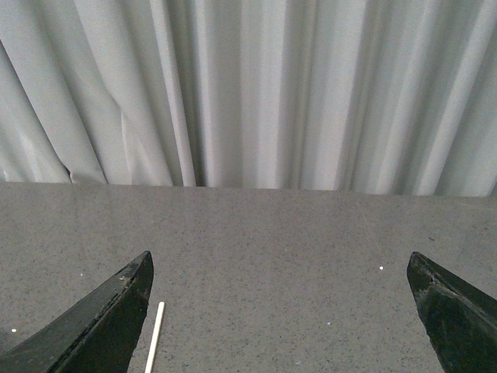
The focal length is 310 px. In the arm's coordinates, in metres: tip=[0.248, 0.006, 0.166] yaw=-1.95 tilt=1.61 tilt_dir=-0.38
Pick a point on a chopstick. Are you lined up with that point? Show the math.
Chopstick: pixel (154, 339)
Where the gripper would land if lowered straight down: below the picture
Error right in the picture ~ -0.131 m
Error up in the picture ~ 0.170 m
Picture right, in the arm's axes = (cos(yaw), sin(yaw)) = (cos(-1.95), sin(-1.95)) = (-0.370, -0.929)
Picture up, in the arm's axes = (-sin(yaw), cos(yaw)) = (0.929, -0.370)
Move = error right * picture right + error up * picture up = -0.131 * (-0.370, -0.929) + 0.170 * (0.929, -0.370) = (0.206, 0.059) m
New position = tip + move = (0.248, 0.006) + (0.206, 0.059) = (0.454, 0.065) m
Distance to move = sqrt(0.206**2 + 0.059**2) = 0.214 m
Lined up (within 0.02 m)? 0.214 >= 0.02, so no
